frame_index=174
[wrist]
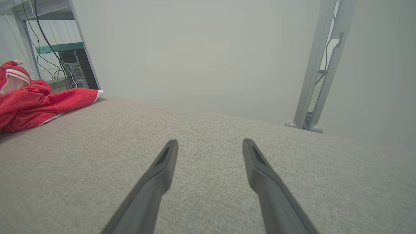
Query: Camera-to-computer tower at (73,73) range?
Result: Roughly 1235 mm.
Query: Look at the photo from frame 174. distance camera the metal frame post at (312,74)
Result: Roughly 432 mm.
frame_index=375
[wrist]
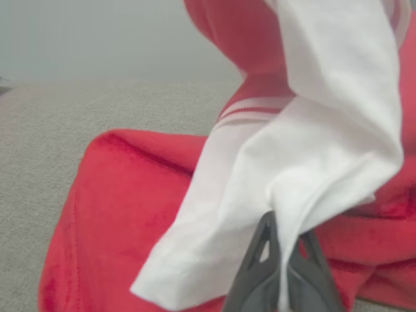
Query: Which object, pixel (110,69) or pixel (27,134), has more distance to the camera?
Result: Pixel (110,69).
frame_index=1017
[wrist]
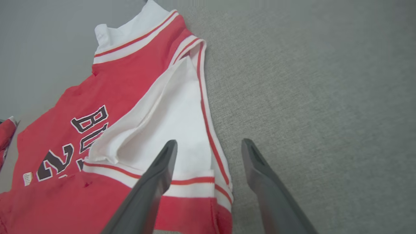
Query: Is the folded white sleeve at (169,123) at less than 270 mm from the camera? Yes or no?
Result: Yes.
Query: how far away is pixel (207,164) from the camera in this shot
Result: Roughly 120 mm.
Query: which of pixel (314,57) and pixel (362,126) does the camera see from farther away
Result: Pixel (314,57).
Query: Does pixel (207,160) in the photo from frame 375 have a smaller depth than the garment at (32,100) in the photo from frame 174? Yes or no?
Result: Yes.
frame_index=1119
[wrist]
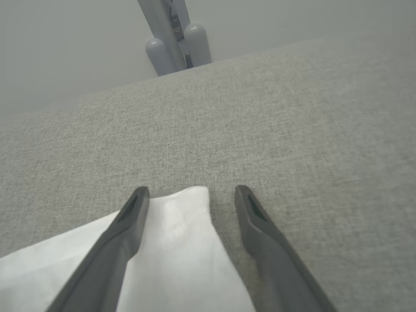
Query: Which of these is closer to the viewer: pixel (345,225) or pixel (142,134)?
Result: Pixel (345,225).
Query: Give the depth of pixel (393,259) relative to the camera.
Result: Roughly 76 mm.
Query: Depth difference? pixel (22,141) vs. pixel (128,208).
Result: Roughly 81 mm.
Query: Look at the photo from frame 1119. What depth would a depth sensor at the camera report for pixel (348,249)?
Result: Roughly 81 mm.
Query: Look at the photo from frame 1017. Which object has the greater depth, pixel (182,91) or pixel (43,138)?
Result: Pixel (43,138).
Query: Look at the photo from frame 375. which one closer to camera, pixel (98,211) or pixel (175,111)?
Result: Pixel (98,211).
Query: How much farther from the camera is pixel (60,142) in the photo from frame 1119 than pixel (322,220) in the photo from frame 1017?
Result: 64 mm.
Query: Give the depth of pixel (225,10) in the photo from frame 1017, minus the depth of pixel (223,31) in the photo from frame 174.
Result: -302 mm.
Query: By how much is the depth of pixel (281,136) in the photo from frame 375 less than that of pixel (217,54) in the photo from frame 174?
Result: 423 mm.
